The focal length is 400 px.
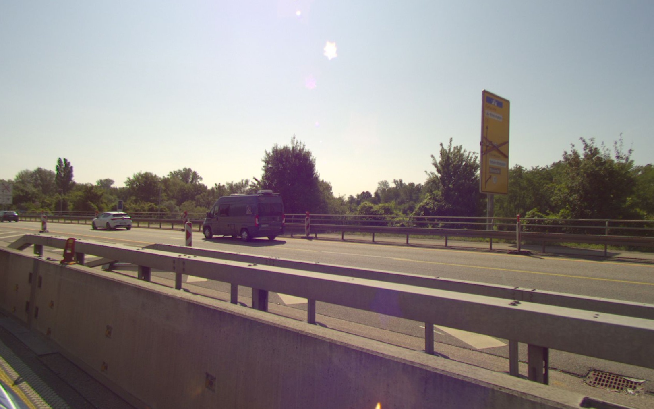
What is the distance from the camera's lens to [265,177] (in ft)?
106

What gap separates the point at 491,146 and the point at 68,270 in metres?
18.9

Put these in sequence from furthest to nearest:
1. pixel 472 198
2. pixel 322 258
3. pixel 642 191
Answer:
pixel 472 198 → pixel 642 191 → pixel 322 258

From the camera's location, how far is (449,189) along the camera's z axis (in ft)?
83.5

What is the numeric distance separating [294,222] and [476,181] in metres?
11.8

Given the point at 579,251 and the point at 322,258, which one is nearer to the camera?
the point at 322,258

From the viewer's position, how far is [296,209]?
21205mm

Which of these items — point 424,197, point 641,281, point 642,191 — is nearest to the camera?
point 641,281

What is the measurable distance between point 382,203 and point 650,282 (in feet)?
71.4

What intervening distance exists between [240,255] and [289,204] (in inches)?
222

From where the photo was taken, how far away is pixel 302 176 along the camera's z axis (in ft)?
99.4

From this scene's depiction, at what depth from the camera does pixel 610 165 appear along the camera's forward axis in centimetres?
1856

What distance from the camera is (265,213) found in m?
20.1

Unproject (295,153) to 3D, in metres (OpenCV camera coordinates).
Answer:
(-2.47, -3.89, 31.67)

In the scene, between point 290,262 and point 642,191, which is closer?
point 290,262

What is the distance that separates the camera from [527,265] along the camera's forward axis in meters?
12.6

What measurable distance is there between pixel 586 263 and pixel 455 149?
14716 mm

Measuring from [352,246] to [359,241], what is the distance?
2459 mm

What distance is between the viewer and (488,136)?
2051cm

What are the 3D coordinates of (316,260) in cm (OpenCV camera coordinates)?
(-39, 194, 1425)

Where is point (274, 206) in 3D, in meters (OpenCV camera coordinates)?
(-2.63, 0.07, 20.02)

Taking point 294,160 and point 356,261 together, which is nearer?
point 356,261

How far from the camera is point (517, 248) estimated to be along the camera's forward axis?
56.2ft
